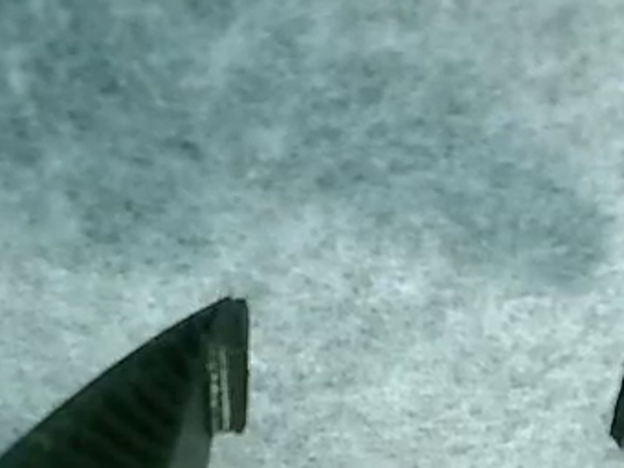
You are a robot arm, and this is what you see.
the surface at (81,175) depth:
12cm
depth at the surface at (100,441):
9cm
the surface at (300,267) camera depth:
13cm
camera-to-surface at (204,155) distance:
12cm
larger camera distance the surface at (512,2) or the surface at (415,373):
the surface at (415,373)
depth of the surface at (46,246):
13cm
